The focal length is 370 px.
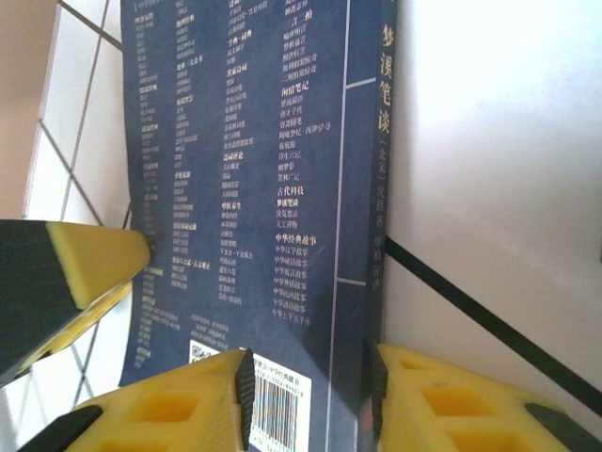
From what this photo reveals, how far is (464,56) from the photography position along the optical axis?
0.09 m

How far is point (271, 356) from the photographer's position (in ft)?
0.38

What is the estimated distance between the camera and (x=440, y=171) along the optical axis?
8.8 cm

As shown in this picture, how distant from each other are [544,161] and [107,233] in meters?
0.15

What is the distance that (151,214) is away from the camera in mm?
176

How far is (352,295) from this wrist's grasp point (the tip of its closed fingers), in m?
0.02

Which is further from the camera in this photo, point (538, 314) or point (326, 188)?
point (326, 188)

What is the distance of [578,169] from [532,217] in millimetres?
12

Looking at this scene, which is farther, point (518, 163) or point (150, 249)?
point (150, 249)

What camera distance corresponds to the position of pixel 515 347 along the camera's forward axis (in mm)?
77

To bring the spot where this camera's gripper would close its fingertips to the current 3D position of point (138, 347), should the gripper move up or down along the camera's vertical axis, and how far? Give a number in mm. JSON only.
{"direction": "down", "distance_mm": 23}

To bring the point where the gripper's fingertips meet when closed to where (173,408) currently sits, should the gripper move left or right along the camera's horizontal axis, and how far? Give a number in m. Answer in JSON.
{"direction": "left", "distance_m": 0.027}

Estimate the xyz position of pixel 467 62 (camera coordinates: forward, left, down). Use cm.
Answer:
(8.4, -3.8, -3.8)

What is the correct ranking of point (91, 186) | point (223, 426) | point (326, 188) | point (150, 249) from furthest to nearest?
point (91, 186), point (150, 249), point (326, 188), point (223, 426)

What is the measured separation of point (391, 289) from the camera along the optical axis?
0.10 m

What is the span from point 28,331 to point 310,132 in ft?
0.38

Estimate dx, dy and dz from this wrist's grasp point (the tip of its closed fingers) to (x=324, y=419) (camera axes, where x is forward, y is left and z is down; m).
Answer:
(0.008, -0.005, 0.018)

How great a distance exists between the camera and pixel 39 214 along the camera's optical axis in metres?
0.33

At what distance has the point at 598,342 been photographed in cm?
6.8

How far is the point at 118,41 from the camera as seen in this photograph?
0.708 ft

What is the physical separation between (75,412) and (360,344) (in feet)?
0.20

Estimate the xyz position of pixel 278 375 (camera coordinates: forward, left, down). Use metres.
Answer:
(0.114, 0.007, 0.045)

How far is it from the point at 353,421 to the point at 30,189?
384mm

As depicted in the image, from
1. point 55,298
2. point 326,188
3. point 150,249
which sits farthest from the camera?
point 150,249

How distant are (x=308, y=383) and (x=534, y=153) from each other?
0.08 m

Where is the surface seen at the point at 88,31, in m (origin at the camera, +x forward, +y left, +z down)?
(0.250, 0.144, -0.135)

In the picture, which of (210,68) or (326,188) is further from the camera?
(210,68)
